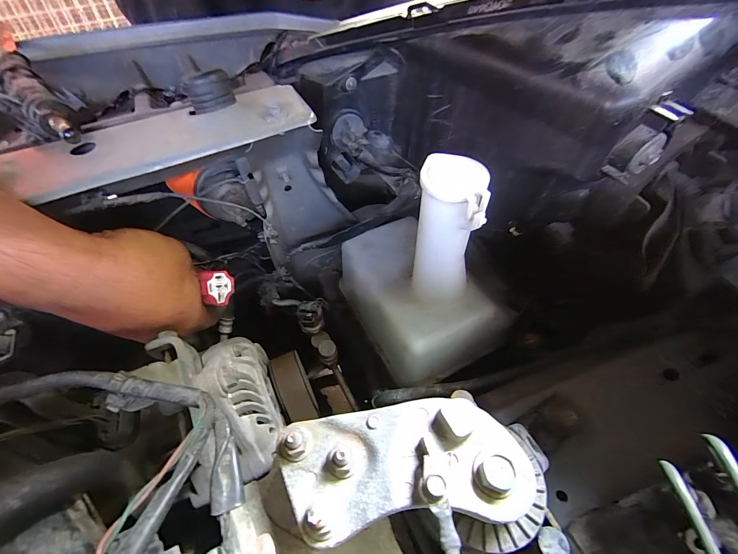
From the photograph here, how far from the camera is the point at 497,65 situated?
22.5cm

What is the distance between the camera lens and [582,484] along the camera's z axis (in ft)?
0.829

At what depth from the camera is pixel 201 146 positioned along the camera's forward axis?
219mm

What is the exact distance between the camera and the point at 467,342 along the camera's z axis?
0.998 feet

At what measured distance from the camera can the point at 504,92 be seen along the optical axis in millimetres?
224

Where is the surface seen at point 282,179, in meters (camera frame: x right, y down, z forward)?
(-0.088, -0.099, 0.342)

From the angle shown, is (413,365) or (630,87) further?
(413,365)

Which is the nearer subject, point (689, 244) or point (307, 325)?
point (689, 244)

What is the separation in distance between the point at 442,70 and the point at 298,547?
0.345 m

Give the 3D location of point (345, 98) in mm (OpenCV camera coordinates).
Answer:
(-22, -167, 316)

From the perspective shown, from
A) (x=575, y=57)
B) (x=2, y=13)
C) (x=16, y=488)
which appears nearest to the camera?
(x=16, y=488)

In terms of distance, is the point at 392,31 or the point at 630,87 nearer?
the point at 630,87

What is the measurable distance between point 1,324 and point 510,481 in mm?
274

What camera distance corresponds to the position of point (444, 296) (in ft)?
0.988

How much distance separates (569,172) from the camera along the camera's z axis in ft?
0.728

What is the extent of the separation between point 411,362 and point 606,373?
0.560 feet

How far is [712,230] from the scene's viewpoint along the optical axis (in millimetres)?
207

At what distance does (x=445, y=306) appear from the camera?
0.970 ft

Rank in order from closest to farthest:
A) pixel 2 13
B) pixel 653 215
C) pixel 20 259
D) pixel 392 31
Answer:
pixel 20 259 → pixel 653 215 → pixel 392 31 → pixel 2 13

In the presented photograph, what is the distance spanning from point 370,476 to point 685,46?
0.935 ft

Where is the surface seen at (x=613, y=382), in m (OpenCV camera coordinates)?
(0.210, 0.090, 0.285)

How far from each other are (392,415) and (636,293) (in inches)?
8.14

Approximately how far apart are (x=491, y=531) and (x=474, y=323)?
0.146 meters
